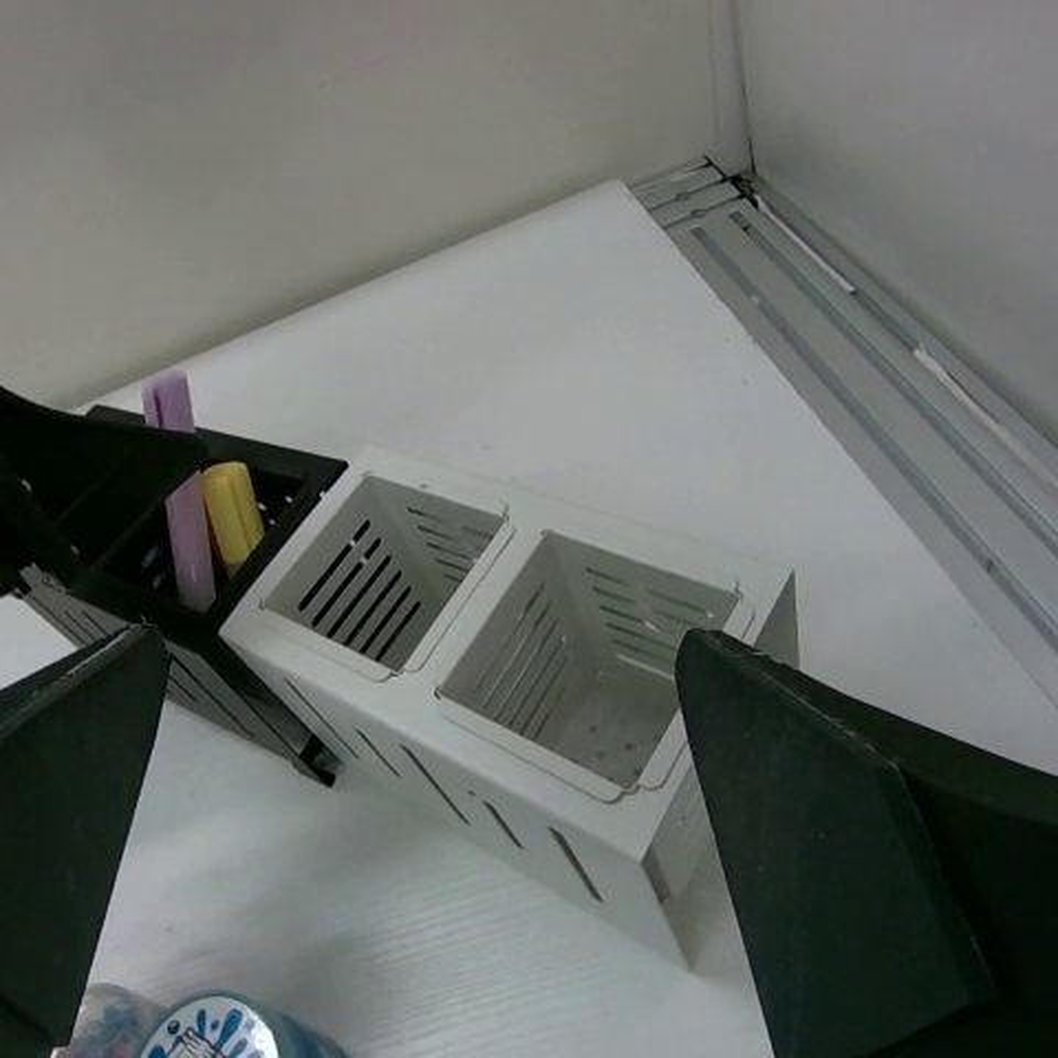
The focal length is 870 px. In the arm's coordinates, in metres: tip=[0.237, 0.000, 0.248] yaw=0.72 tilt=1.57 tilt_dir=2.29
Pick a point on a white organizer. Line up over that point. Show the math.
White organizer: pixel (468, 664)
Spot straight below the gripper: (639, 988)
Offset right in the image ≈ -0.028 m
Offset up in the image ≈ 0.079 m
Image right, in the arm's axes = (cos(yaw), sin(yaw)) = (cos(0.72), sin(0.72)) = (0.752, 0.659)
Image up, in the arm's axes = (-sin(yaw), cos(yaw)) = (-0.659, 0.752)
Move = offset right × image right + offset up × image up = -0.028 × (0.752, 0.659) + 0.079 × (-0.659, 0.752) = (-0.073, 0.041) m
Target = tip + move = (0.237, 0.000) + (-0.073, 0.041) = (0.164, 0.041) m
Distance to move = √((-0.073)² + 0.041²) = 0.084 m
Lined up to begin with (within 0.02 m)? 0.084 ≥ 0.02, so no
